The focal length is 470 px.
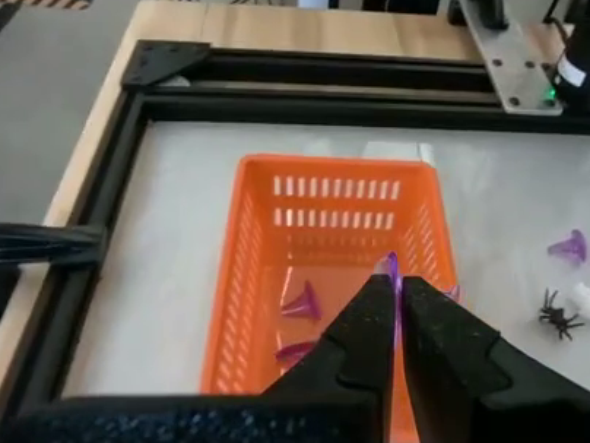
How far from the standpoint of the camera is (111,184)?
317mm

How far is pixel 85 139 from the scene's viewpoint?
351 mm

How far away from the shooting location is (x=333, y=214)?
0.296 meters

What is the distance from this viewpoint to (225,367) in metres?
0.213

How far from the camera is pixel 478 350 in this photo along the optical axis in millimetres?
67

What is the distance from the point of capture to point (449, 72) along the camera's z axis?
399 millimetres

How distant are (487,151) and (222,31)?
274 mm

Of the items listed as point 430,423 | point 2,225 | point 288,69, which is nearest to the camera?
point 430,423

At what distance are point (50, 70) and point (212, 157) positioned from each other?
180.0 cm

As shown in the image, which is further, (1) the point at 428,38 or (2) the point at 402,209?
(1) the point at 428,38

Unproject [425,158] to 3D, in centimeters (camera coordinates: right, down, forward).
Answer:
(10.1, -4.8, 35.4)

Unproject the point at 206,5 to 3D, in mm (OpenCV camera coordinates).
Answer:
(-89, -221, 493)

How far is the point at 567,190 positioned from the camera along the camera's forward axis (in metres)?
0.333

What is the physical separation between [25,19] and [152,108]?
212.9 centimetres

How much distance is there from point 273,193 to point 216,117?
11.8cm

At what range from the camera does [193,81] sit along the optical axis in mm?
408

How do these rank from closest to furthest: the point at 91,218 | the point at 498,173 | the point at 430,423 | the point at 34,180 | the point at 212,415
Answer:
the point at 212,415 → the point at 430,423 → the point at 91,218 → the point at 498,173 → the point at 34,180

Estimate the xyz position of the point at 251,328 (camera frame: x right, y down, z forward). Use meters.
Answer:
(-0.022, 0.057, 0.261)

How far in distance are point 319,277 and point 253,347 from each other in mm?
57

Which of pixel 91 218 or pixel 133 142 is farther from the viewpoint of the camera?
pixel 133 142

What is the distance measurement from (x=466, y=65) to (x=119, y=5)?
2.145 m

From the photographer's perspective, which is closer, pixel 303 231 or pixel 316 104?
pixel 303 231

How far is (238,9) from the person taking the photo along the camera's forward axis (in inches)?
19.25
